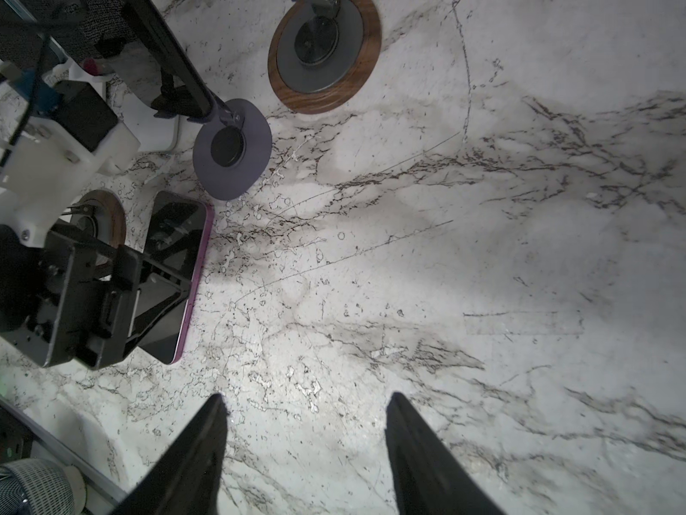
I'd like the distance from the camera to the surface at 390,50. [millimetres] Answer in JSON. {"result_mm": 216}
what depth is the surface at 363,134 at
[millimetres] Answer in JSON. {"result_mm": 220}
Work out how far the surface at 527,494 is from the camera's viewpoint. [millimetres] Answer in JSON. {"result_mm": 187}
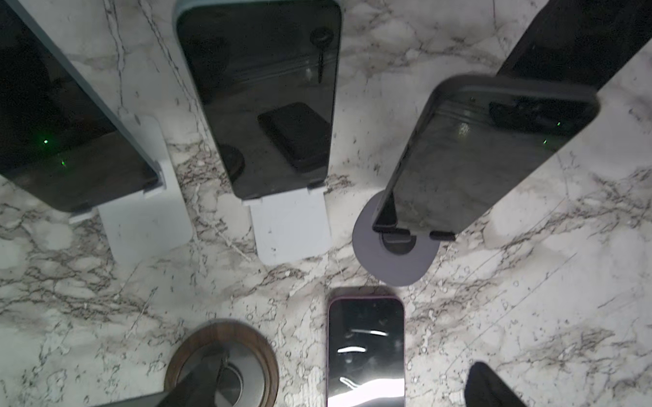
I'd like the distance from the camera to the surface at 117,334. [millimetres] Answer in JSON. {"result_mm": 279}
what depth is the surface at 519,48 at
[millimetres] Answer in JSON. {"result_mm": 198}
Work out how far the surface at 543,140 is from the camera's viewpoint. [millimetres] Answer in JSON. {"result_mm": 142}
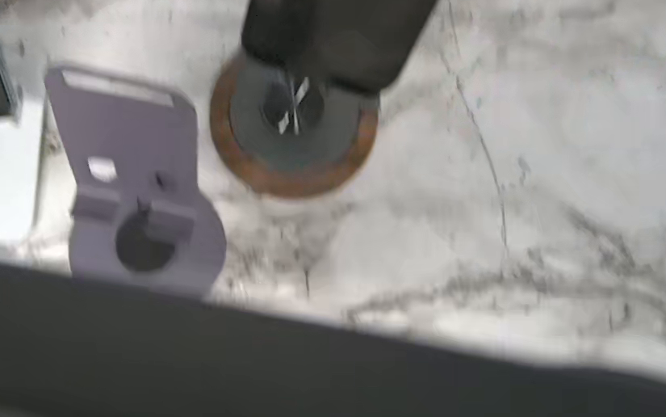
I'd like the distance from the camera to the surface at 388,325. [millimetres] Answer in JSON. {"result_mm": 308}
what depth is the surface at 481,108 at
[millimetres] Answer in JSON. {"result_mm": 342}
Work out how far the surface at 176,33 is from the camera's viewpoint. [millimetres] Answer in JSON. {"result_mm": 323}
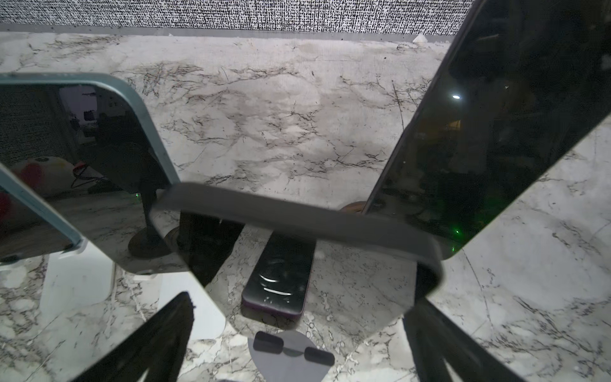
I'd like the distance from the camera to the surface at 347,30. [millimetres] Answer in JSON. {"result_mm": 340}
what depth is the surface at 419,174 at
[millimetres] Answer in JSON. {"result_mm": 129}
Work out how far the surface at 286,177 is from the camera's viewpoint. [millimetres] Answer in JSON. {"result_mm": 265}
